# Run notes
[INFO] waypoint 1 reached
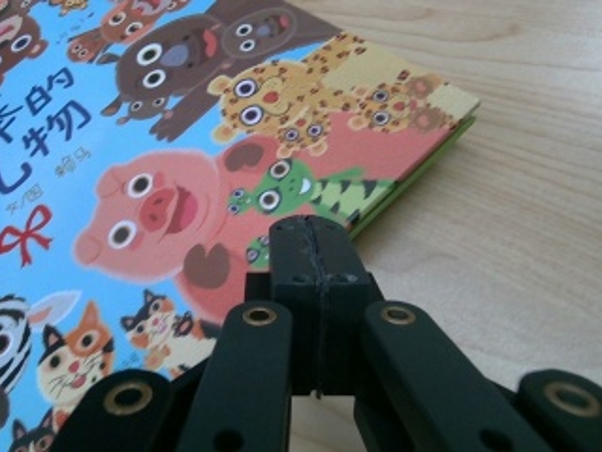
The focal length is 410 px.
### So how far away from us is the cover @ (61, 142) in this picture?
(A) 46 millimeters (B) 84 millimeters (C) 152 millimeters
C

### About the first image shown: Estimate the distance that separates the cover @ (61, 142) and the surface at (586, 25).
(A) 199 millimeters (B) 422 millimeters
A

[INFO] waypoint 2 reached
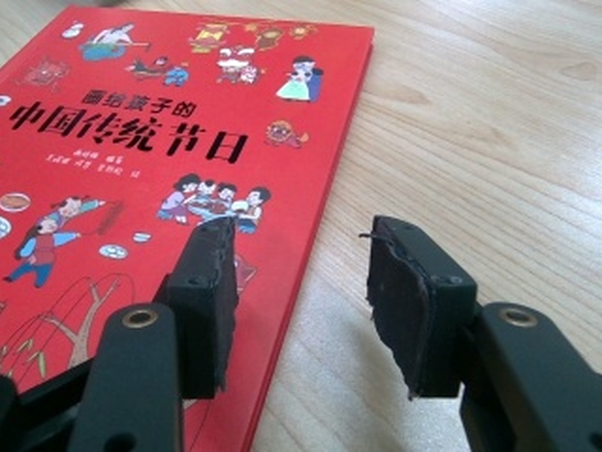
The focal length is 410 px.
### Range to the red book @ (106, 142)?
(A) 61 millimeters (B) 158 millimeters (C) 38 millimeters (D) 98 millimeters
B

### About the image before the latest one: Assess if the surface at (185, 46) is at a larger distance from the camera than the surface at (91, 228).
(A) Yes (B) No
A

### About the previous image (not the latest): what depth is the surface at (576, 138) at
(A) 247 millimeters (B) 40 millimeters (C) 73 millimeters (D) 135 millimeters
D

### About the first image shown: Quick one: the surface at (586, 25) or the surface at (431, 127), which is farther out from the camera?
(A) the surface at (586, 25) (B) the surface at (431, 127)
A

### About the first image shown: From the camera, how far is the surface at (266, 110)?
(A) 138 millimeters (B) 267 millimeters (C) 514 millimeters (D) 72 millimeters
A

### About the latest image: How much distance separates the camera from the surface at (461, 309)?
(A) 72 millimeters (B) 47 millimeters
A

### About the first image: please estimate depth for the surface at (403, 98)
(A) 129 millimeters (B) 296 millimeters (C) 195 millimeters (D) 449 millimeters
A

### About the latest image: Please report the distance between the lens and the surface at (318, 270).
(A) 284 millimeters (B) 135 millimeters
B

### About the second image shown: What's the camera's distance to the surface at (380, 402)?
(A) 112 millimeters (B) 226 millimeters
A

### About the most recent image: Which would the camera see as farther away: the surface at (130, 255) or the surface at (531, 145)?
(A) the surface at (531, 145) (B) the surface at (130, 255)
A

